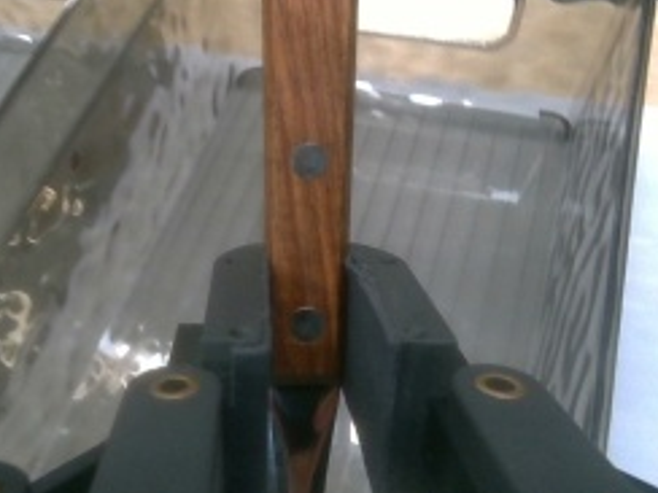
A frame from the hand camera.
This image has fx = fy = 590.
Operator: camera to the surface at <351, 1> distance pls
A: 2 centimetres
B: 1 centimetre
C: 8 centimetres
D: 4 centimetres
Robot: C: 8 centimetres
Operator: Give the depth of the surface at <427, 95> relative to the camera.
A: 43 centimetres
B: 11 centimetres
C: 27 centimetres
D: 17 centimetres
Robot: C: 27 centimetres
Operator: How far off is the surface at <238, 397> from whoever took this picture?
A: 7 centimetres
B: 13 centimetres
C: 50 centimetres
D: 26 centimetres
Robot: A: 7 centimetres
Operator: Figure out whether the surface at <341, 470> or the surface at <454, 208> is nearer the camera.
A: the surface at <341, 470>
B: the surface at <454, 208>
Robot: A: the surface at <341, 470>
